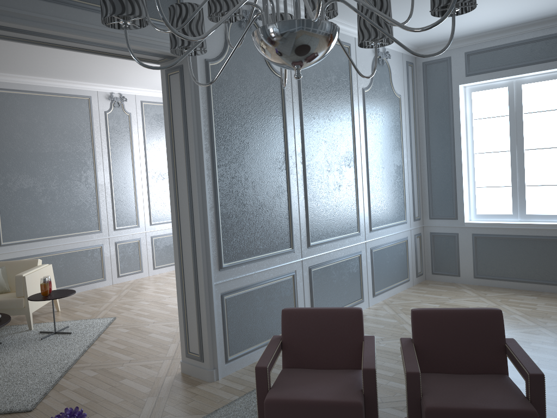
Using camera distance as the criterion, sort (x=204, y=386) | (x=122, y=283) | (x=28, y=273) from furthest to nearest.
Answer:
1. (x=122, y=283)
2. (x=28, y=273)
3. (x=204, y=386)

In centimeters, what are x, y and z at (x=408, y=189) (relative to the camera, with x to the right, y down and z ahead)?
(148, -13, 551)

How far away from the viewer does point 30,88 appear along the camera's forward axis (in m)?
5.89

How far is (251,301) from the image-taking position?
3.56m

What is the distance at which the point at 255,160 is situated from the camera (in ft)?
11.8

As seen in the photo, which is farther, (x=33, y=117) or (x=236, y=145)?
(x=33, y=117)

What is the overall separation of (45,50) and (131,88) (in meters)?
2.12

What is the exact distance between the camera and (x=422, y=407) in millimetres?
2068

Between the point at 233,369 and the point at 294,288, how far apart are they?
84 centimetres

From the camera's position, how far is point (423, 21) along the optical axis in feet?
15.0

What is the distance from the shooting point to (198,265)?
326cm

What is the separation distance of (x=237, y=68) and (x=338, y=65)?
4.34ft

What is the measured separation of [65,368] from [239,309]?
1433 millimetres

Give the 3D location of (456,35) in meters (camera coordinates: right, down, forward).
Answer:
(1.90, -1.76, 5.16)

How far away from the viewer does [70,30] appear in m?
2.56

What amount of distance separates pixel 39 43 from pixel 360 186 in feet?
10.0

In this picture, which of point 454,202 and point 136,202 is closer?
point 454,202

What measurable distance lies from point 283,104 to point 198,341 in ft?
6.26

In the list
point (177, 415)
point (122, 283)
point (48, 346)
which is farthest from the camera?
point (122, 283)

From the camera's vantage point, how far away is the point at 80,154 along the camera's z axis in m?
6.36

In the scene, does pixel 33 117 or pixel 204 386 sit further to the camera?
pixel 33 117

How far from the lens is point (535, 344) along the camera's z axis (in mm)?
3594

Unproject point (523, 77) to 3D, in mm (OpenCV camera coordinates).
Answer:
(2595, -1311, 5119)
